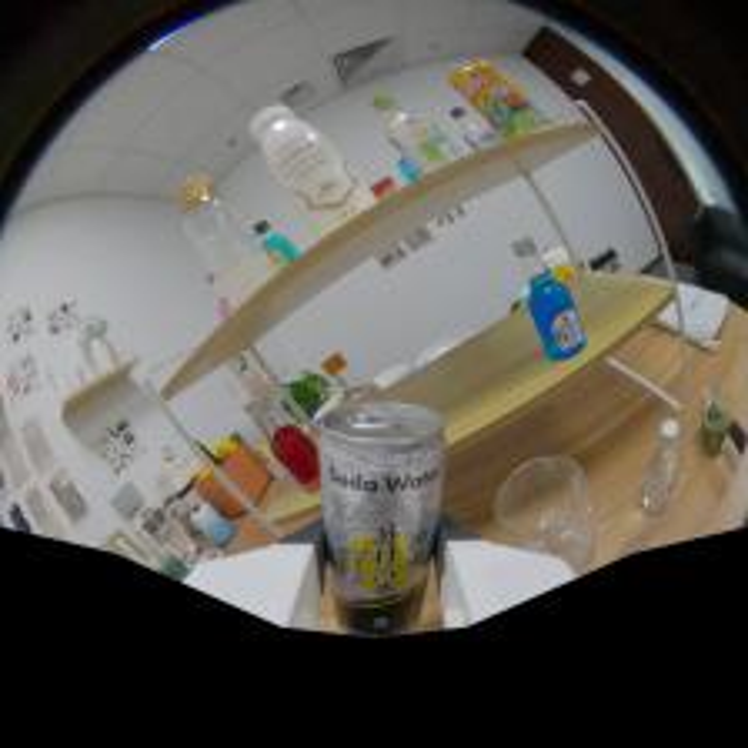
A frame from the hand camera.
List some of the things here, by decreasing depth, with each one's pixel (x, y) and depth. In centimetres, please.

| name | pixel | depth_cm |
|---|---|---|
| green plant | [308, 392] | 146.3 |
| orange box | [245, 469] | 71.3 |
| blue bottle | [205, 515] | 57.1 |
| blue bottle | [282, 252] | 29.1 |
| red liquid bottle | [288, 442] | 25.2 |
| clear plastic bottle | [235, 265] | 19.2 |
| clear drinking glass | [545, 505] | 18.7 |
| blue bottle | [555, 318] | 18.6 |
| white bottle | [328, 192] | 16.8 |
| clear plastic bottle | [409, 131] | 15.2 |

